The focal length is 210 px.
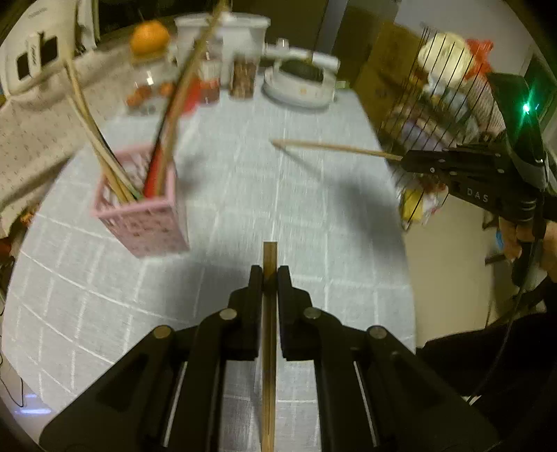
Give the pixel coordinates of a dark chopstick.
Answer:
[269, 348]

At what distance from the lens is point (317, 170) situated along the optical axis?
1.097 feet

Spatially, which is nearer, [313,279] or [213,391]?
[213,391]

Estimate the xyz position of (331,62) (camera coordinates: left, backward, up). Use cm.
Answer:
(-16.6, -43.8, 41.4)

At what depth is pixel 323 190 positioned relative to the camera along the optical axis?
1.031 feet

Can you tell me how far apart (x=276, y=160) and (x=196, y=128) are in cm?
16.0

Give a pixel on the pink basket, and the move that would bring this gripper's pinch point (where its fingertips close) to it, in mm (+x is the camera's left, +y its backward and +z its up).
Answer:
(146,212), offset (95, -17, 40)

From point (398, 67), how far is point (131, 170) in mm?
1145

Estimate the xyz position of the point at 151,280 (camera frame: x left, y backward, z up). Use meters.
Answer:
(0.129, -0.203, -0.068)

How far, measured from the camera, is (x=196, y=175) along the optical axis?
0.289 m

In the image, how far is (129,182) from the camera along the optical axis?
16.1 centimetres

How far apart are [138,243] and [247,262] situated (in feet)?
0.393

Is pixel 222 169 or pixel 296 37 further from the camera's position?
pixel 296 37

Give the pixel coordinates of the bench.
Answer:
(244,195)

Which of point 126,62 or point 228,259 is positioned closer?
point 228,259

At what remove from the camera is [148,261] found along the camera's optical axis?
0.213m

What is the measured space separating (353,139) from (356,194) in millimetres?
162

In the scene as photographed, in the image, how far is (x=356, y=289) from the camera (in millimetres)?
238

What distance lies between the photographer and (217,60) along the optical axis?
31.6 cm

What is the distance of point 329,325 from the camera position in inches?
2.74
